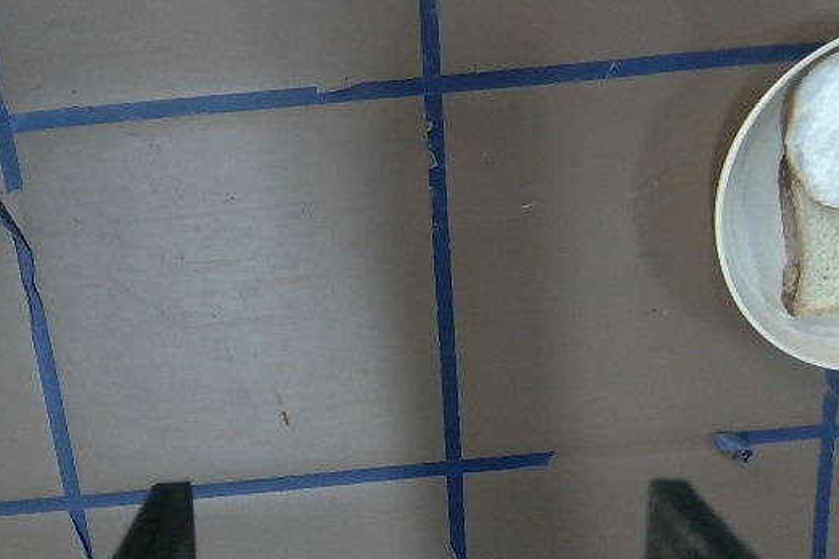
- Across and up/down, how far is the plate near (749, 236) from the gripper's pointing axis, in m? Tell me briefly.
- The gripper should go 0.214 m right and 0.026 m up.
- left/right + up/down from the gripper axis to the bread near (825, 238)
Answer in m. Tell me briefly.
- Move the gripper 0.254 m right and 0.026 m up.
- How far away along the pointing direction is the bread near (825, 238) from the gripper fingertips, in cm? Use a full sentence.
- For the fingertips to be even with the bread near (825, 238), the arm must advance 26.4 cm.
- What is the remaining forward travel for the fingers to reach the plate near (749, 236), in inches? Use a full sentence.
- The plate near (749, 236) lies ahead of the gripper tips, along the gripper axis, by 10.7 in.
